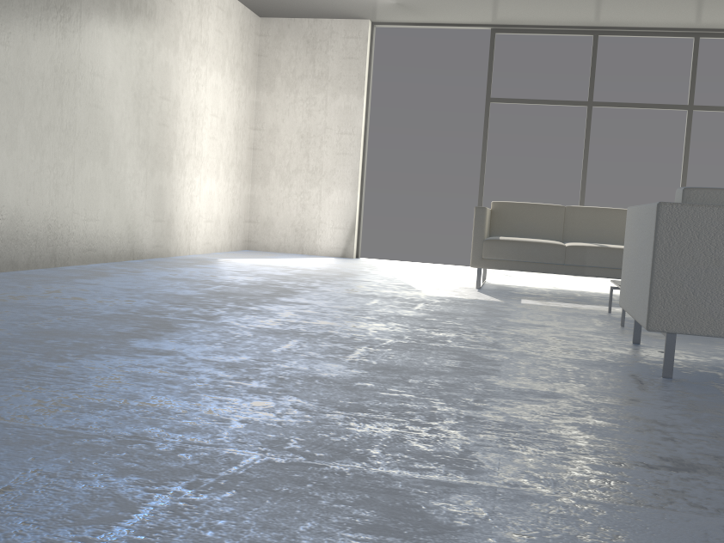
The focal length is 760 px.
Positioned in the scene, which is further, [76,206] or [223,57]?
[223,57]

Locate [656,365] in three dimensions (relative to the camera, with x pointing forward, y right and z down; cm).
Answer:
(280, 109, 35)

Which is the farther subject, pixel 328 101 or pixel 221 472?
pixel 328 101

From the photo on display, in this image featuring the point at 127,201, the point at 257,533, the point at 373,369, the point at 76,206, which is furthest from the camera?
the point at 127,201

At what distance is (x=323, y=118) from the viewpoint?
26.4ft

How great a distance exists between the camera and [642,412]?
6.75ft

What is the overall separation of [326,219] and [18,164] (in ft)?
12.9

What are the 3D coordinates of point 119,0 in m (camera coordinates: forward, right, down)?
(5.46, -1.73, -1.94)

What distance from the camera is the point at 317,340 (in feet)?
9.40

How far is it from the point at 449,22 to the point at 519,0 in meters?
1.11

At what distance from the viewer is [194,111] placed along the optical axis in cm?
679

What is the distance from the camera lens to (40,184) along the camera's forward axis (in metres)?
4.77

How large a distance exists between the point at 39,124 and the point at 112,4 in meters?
1.20

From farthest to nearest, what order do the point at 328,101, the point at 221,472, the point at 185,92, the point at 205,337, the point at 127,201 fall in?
the point at 328,101, the point at 185,92, the point at 127,201, the point at 205,337, the point at 221,472

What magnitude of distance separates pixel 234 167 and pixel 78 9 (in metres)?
2.93

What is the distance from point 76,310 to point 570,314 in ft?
8.43

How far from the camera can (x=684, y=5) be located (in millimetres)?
6615

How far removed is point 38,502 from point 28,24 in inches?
159

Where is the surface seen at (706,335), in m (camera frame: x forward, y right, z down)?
(2.52, 1.15, 0.21)

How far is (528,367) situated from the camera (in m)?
2.61

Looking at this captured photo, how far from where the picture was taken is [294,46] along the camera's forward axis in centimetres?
808

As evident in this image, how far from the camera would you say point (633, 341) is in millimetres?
3308
